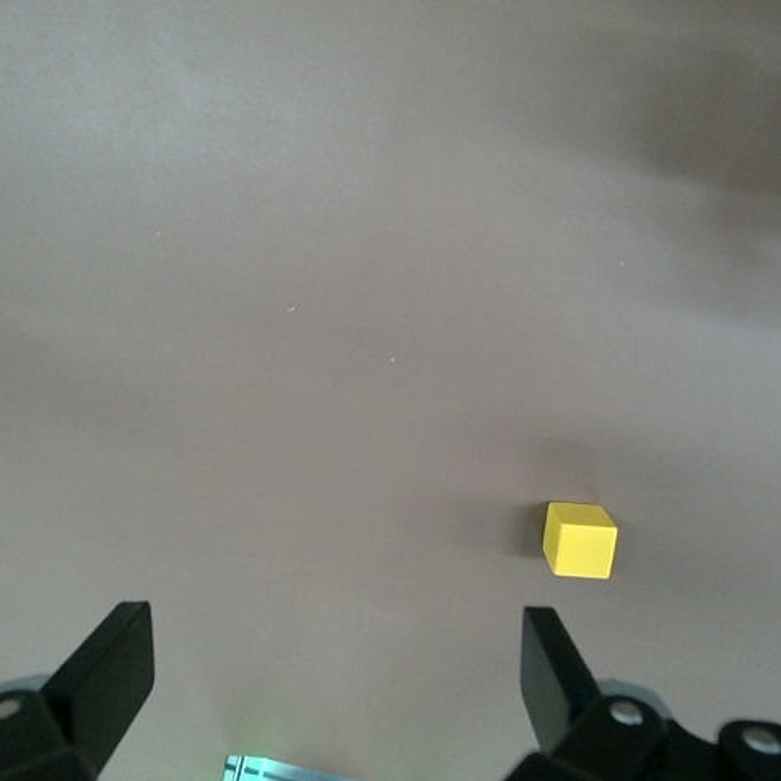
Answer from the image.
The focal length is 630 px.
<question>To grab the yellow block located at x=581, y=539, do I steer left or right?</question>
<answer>right</answer>
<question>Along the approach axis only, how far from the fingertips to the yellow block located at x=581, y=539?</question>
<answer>roughly 0.370 metres</answer>
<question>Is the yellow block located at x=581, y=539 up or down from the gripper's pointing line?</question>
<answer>down</answer>
